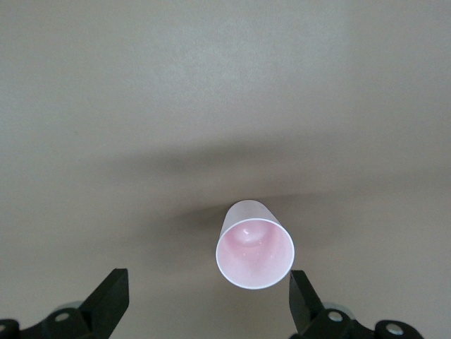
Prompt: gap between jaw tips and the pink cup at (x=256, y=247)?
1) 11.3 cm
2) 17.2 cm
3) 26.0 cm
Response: 2)

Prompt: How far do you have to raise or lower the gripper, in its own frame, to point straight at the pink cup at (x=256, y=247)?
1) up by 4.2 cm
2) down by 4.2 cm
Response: 2)

